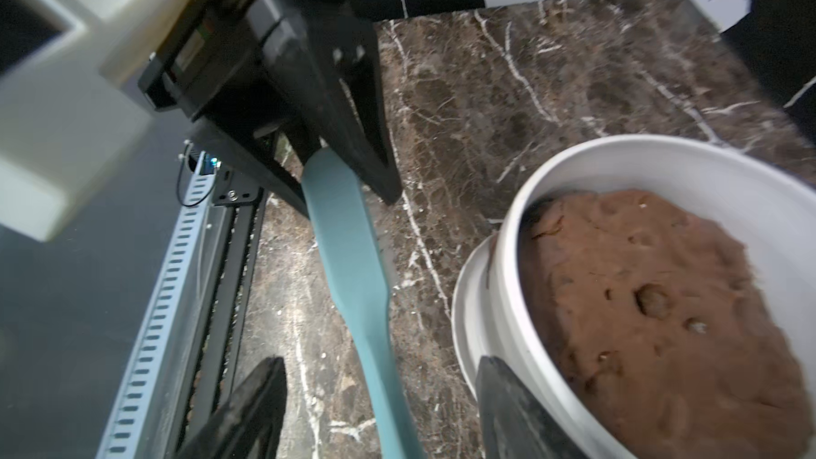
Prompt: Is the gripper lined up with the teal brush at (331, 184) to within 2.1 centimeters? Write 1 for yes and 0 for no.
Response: 0

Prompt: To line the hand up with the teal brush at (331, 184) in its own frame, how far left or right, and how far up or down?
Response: 0.023 meters to the left; 0.026 meters up.

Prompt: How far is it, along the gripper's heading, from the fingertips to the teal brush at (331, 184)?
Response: 0.070 meters.

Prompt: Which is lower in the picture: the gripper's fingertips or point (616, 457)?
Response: Point (616, 457).

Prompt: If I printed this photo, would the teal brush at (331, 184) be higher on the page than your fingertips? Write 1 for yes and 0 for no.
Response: 1.

